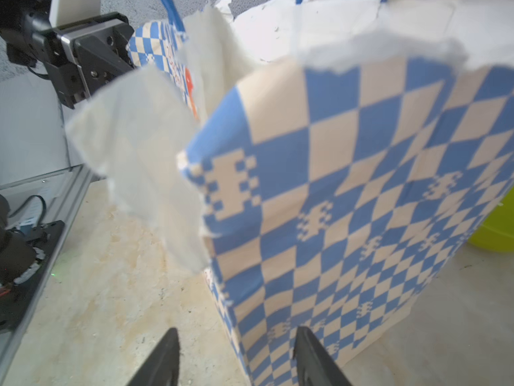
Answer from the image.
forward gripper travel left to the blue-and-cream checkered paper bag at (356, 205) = 0.5 centimetres
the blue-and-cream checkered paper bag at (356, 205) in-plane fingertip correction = right: 3.9 centimetres; up: 5.3 centimetres
